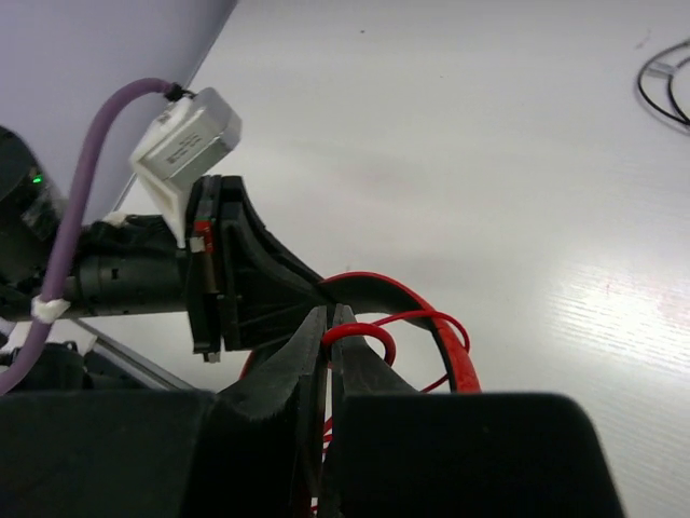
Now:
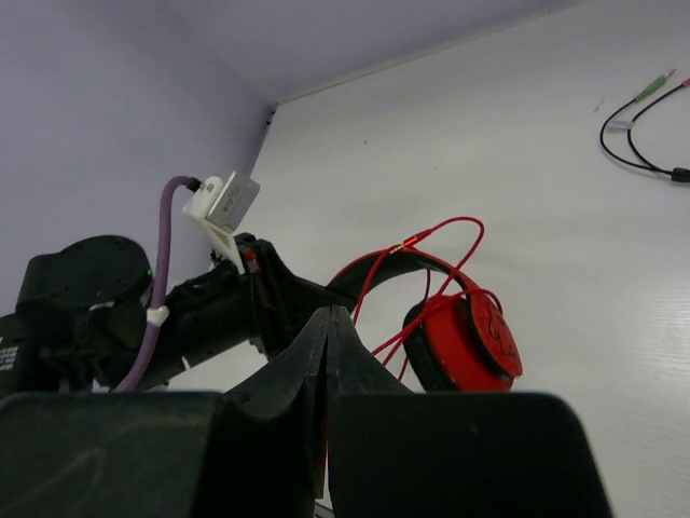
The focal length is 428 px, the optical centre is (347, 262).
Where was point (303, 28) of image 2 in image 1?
out of view
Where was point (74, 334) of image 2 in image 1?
moved
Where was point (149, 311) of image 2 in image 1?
moved
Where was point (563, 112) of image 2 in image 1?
[601, 43]
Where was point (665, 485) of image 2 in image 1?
[630, 445]
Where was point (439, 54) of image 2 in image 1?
out of view
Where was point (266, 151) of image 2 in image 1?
[239, 21]
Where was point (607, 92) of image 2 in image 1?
[656, 28]
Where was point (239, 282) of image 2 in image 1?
moved
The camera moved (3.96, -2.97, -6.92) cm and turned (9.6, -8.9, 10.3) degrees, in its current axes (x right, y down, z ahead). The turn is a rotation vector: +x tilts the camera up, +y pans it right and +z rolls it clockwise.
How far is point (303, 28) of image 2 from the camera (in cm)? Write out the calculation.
Match in image 1: out of view, so can't triangulate
Depth: about 76.2 cm
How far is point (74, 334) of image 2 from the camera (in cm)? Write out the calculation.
Match in image 1: it moved, so can't triangulate
Depth: about 24.7 cm
